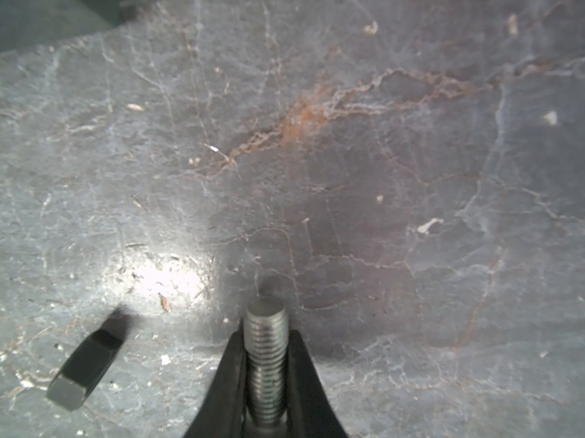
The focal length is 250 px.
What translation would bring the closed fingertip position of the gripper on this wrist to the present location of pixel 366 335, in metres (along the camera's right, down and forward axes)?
(0.040, -0.004, 0.007)

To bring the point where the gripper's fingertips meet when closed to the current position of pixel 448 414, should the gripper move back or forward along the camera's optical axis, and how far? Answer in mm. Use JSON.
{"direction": "forward", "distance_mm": 20}

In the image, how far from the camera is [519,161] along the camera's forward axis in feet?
0.29

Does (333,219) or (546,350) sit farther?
(546,350)

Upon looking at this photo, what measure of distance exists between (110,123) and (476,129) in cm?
11.9

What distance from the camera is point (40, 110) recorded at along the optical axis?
0.234ft

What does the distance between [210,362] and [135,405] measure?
4.1 cm

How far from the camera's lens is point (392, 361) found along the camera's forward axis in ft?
0.35

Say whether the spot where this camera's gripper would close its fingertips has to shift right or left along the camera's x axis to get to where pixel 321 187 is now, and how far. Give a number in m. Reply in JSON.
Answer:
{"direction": "right", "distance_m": 0.021}

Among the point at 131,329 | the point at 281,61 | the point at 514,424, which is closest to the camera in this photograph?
the point at 281,61

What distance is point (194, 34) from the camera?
70 millimetres

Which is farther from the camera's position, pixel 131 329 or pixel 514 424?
pixel 514 424

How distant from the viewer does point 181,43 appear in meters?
0.07

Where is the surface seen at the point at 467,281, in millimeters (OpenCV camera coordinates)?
(64, 22, 99)

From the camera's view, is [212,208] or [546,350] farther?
[546,350]

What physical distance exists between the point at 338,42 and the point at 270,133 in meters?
0.03

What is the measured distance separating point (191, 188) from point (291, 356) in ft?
0.20

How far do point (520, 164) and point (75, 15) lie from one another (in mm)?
137

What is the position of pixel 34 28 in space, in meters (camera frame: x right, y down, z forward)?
(-0.069, -0.048, 0.057)

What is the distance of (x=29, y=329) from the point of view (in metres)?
0.09

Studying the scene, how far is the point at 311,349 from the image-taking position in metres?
0.10

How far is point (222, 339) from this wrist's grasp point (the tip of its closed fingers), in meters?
0.02

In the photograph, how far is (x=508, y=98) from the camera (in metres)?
0.08

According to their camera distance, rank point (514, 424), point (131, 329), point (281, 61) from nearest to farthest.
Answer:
point (281, 61) < point (131, 329) < point (514, 424)

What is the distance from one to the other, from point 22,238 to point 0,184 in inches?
0.76

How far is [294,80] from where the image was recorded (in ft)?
0.25

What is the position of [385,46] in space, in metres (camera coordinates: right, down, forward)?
(0.028, -0.049, 0.076)
